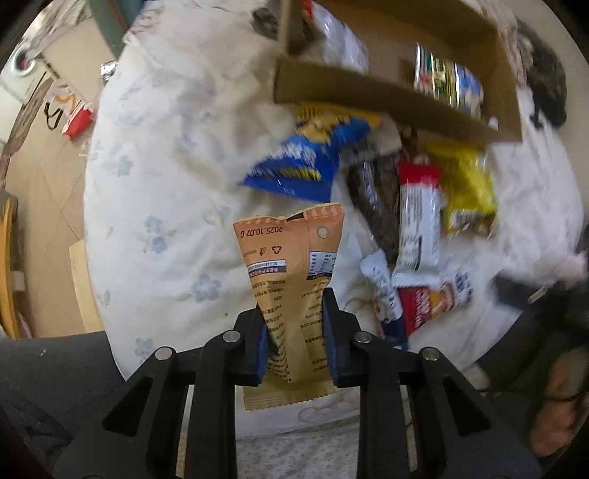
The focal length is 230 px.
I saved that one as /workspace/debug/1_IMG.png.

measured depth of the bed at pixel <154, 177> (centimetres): 16
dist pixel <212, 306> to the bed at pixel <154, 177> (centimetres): 12
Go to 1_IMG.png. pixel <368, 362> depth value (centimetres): 6
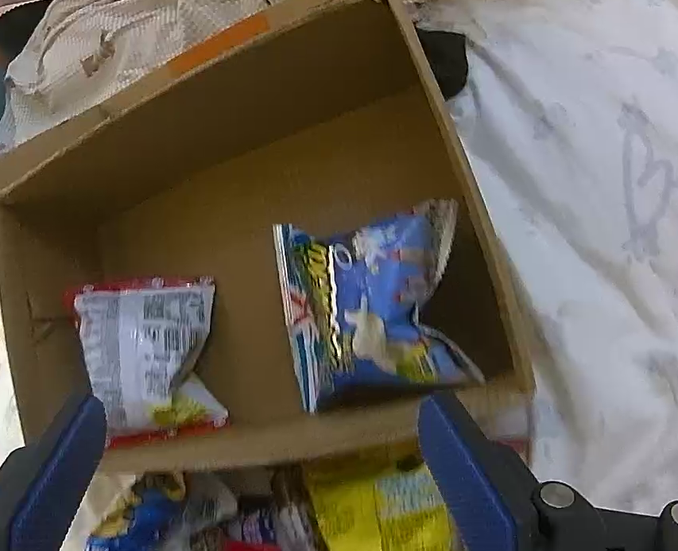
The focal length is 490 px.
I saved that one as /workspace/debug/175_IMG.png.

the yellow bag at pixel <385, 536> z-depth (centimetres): 19
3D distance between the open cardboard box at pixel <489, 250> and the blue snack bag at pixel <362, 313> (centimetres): 7
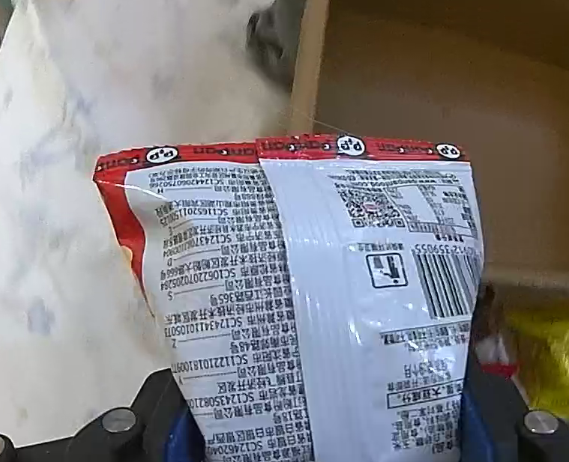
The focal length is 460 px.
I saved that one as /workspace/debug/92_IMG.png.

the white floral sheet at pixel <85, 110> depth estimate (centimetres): 31
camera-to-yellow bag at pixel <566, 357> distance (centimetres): 24
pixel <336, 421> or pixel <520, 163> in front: pixel <336, 421>
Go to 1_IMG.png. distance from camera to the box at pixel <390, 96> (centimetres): 14
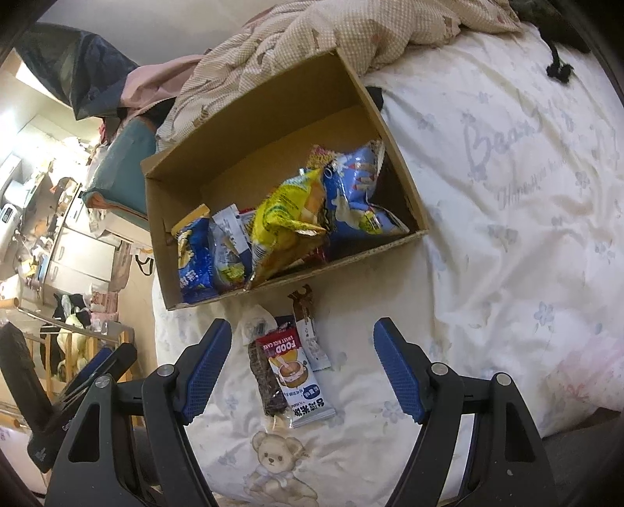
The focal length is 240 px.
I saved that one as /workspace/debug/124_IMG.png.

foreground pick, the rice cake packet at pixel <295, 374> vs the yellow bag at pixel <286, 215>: yellow bag
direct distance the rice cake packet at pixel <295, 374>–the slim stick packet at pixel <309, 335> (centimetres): 4
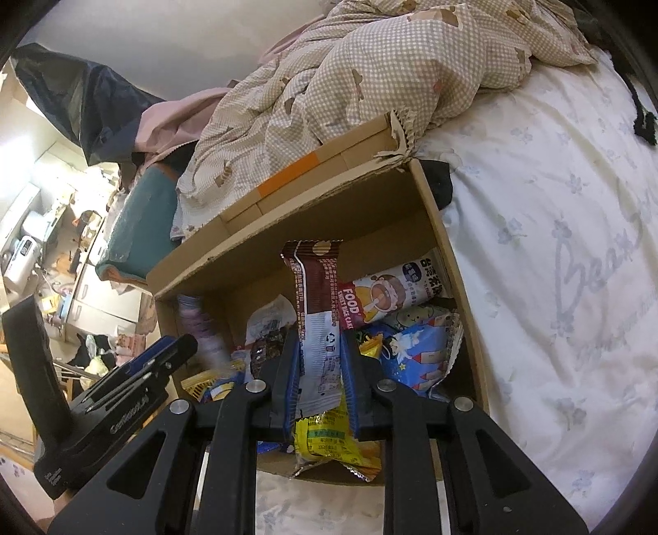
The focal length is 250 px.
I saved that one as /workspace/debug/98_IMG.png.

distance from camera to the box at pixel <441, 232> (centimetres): 11
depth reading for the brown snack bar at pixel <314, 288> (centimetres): 13
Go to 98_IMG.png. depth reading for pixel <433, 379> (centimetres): 14
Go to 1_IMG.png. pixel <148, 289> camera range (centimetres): 15
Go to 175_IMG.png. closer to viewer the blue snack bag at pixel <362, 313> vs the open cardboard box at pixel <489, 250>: open cardboard box
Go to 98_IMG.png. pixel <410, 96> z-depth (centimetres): 23
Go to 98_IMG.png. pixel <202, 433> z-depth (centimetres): 6
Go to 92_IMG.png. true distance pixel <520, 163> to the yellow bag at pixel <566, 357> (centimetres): 15
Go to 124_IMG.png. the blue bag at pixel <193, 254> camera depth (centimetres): 24
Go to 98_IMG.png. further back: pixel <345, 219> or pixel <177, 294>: pixel <177, 294>
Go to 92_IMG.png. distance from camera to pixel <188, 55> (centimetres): 34
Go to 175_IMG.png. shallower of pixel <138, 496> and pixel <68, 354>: pixel <138, 496>
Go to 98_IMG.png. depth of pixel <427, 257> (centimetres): 19
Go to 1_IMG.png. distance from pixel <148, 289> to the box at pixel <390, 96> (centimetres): 24
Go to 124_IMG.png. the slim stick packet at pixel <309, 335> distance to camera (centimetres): 23
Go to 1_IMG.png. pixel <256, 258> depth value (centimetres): 10
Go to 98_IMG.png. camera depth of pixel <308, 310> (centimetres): 12
